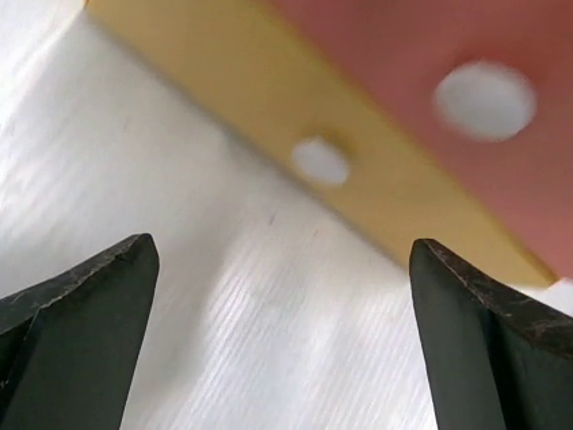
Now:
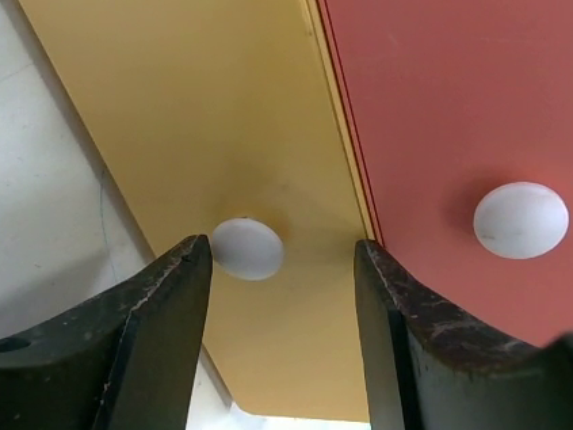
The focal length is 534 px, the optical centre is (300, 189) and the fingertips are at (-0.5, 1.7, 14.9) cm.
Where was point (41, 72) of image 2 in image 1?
[157, 78]
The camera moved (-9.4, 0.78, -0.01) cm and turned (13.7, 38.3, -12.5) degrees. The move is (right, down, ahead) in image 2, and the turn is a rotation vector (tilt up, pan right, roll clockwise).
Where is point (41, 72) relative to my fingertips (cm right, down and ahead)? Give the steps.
In image 1: (157, 78)
Lens distortion: small
With the camera's turn undone = (157, 78) rotated by (-13.7, -38.3, 12.5) degrees = (-355, 90)
Disparity in x = -355 - 41 = -396 px
Pixels from centre = -355 - 300 = -655 px
Depth = (focal length · move right - pixels from centre · move ahead) / disparity = (534 · (-9.4) - (-655) · (-0.01)) / (-396) = (-5019.6 - 6.55) / (-396) = -5026.15 / (-396) = 12.7 cm
Right of the camera = (x - centre x) · depth / focal length = (41 - 300) · 12.7 / 534 = -6.2 cm
Down from the camera = (y - centre y) · depth / focal length = (72 - 189) · 12.7 / 534 = -2.8 cm
From the fingertips = (right, down, depth) - fingertips = (-6.2, -2.8, 12.7) - (-0.5, 1.7, 14.9) = (-5.7, -4.5, -2.2) cm
Would closing now pinch that exact spot? no
